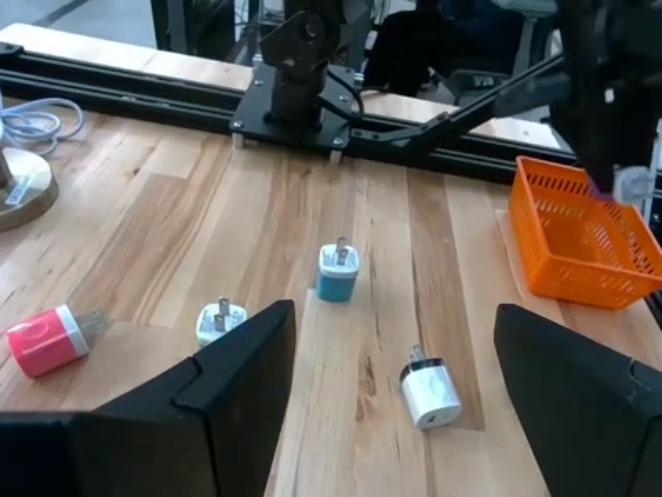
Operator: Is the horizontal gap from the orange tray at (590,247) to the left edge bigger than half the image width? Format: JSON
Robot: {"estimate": "yes"}
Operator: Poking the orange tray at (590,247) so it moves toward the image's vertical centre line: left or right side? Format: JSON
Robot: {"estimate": "right"}
